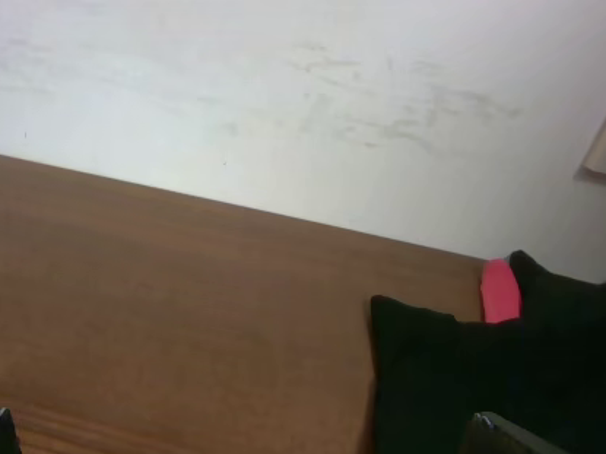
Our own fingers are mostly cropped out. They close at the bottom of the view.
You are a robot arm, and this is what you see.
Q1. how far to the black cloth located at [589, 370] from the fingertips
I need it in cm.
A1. 43.8 cm.

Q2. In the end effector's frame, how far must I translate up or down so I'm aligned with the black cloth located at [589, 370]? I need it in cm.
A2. 18.3 cm down.

